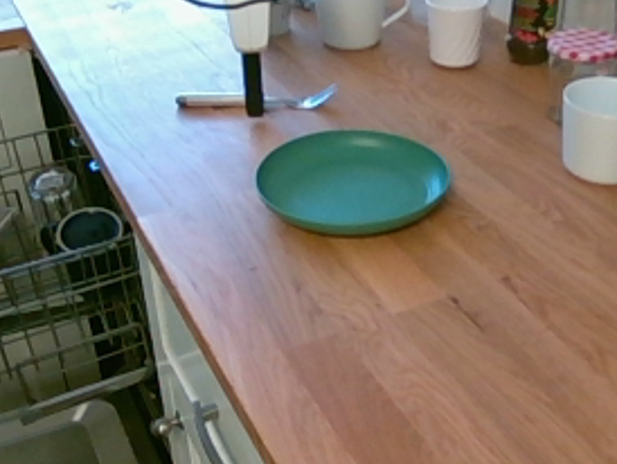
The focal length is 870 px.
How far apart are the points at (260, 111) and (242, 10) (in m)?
0.146
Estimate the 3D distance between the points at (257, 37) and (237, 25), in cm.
2.4
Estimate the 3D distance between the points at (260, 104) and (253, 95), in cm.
1.5
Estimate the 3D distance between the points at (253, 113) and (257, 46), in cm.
11.3
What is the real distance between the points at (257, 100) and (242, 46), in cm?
9.7
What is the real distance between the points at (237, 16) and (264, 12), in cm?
2.8
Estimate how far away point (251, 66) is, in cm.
97.1
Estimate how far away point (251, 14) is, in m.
0.901
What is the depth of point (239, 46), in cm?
91.6
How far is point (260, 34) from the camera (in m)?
0.911
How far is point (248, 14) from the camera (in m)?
0.900
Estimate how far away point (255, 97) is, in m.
1.000
